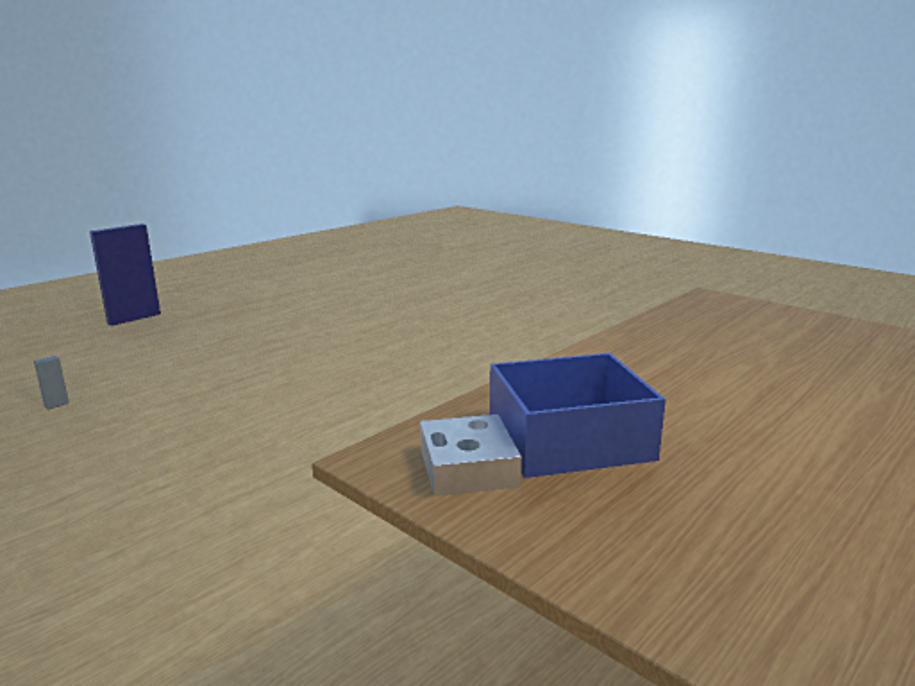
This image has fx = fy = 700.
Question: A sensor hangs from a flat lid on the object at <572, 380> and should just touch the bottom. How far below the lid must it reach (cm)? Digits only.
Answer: 10.7

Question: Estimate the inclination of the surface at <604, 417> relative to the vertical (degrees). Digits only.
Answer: 0

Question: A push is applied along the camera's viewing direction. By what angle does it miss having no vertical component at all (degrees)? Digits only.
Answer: 21

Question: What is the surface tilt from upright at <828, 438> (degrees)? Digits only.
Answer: 90

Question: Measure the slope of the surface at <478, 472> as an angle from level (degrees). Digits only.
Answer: 90

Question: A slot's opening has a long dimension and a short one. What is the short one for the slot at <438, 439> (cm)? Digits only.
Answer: 2.4

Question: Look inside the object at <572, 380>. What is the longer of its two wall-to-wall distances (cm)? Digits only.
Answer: 22.2

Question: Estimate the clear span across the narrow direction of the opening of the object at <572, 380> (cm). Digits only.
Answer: 19.8

